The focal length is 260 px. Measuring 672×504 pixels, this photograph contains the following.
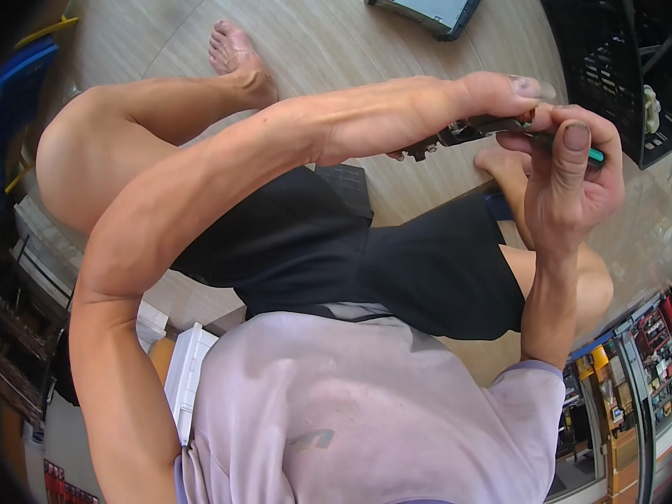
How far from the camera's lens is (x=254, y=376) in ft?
0.573

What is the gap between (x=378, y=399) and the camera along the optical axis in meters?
0.209

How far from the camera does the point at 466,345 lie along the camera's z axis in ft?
4.539

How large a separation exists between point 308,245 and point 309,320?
100mm

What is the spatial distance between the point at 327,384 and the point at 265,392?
7.3 cm

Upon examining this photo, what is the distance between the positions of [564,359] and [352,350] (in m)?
0.301

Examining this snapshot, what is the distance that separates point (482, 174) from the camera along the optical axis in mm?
591

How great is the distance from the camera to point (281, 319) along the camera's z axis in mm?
287

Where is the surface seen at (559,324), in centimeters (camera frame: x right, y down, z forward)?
(24.9, 8.0, 19.9)

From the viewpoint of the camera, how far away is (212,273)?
30.1 cm

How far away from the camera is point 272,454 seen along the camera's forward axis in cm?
11.4

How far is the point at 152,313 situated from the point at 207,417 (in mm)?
1241

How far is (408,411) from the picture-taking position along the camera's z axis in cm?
19.9

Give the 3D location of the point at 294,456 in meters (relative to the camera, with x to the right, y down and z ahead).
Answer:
(-0.029, 0.134, 0.128)

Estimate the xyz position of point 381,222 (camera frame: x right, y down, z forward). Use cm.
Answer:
(12.5, -8.2, 69.7)

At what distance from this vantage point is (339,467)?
0.125 meters
